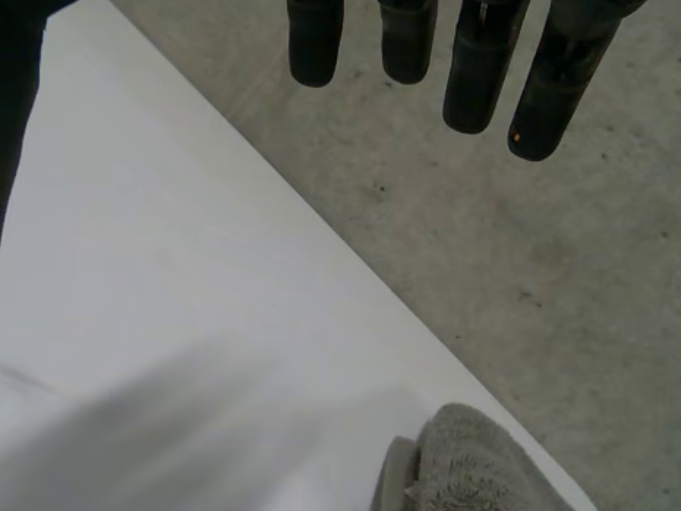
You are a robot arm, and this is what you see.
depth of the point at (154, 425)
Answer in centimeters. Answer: 27.4 centimeters
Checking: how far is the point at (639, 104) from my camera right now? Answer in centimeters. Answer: 60.0 centimeters
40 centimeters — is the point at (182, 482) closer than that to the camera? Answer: yes
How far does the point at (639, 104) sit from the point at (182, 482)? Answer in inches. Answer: 22.1 inches
